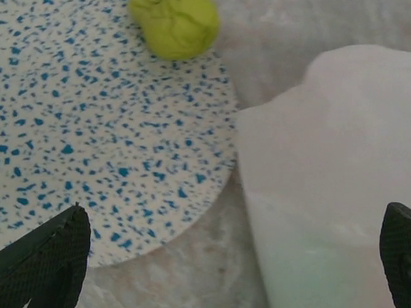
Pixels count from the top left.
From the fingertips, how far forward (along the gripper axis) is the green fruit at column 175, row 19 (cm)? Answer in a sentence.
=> Along the gripper's pointing direction, the green fruit at column 175, row 19 lies ahead of the fingertips by 22.0 centimetres.
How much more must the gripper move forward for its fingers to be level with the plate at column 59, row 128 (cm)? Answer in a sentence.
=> Depth-wise, along the approach, the plate at column 59, row 128 lies in front of the fingers by 15.5 centimetres.
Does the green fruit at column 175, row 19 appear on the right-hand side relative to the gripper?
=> no
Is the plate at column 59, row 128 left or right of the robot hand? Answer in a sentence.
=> Compared with the jaws, the plate at column 59, row 128 is off to the left.
